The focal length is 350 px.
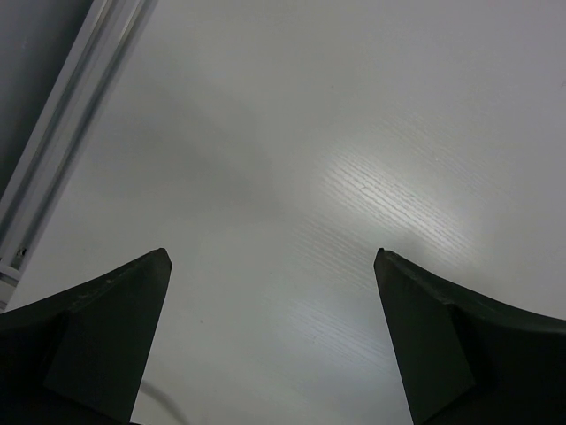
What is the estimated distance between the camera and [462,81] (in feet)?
1.004

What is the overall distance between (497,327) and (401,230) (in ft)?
0.917

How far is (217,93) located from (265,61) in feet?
0.164

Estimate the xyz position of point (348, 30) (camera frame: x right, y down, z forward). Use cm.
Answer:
(5.3, -15.5, 29.4)

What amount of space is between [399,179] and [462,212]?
72mm

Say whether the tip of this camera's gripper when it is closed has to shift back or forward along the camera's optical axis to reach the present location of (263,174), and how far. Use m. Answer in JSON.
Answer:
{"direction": "forward", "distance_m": 0.168}

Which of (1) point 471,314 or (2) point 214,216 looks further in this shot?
(2) point 214,216

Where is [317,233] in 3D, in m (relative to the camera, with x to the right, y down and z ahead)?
(0.030, 0.019, 0.331)

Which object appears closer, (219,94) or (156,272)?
(156,272)

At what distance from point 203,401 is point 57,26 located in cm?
39.0

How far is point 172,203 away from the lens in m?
0.319

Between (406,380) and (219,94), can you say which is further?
(219,94)

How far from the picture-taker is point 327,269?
1.114 ft

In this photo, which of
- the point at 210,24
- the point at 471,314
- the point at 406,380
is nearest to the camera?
the point at 471,314

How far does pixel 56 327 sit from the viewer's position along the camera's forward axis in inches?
2.94

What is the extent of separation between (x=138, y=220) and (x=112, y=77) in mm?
126

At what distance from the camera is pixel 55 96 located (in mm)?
301

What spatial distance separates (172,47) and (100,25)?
0.064 metres

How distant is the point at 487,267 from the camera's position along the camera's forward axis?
34.6 centimetres

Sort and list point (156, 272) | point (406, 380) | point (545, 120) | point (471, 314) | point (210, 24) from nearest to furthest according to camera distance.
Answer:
point (471, 314) < point (406, 380) < point (156, 272) < point (210, 24) < point (545, 120)

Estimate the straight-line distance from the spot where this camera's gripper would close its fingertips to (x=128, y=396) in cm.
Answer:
7.1

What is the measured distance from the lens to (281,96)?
0.303 meters

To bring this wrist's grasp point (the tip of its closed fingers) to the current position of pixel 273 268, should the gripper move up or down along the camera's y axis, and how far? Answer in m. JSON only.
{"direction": "down", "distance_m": 0.036}

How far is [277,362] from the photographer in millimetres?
360

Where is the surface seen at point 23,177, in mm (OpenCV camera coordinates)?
(-242, -33, 316)

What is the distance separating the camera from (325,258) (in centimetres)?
33.7

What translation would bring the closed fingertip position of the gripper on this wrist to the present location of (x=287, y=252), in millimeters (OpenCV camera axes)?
(8, 20, 185)
